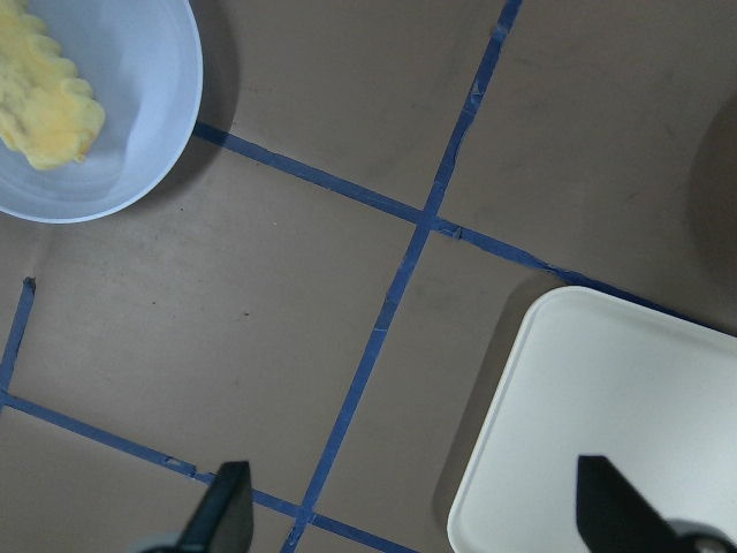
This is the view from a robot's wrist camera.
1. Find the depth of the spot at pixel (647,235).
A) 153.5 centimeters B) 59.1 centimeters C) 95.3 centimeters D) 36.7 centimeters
D
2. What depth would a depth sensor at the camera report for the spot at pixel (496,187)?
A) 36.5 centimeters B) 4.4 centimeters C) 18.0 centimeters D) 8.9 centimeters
A
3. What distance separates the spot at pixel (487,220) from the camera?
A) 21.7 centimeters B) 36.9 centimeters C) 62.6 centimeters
B
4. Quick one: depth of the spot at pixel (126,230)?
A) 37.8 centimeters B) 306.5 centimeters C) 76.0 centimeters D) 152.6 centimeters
A
